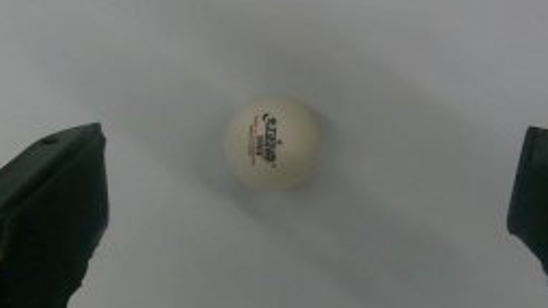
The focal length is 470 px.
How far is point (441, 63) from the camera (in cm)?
23.4
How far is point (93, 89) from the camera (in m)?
0.22
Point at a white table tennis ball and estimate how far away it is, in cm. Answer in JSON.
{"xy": [272, 141], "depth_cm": 17.9}
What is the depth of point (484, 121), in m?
0.23
